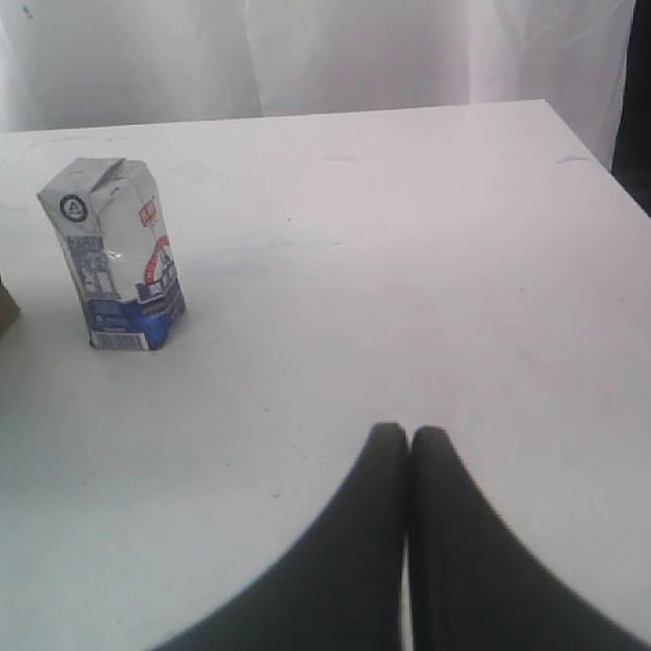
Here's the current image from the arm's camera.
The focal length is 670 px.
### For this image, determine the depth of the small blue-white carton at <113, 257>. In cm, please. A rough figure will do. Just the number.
36

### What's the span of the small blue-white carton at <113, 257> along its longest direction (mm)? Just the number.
114

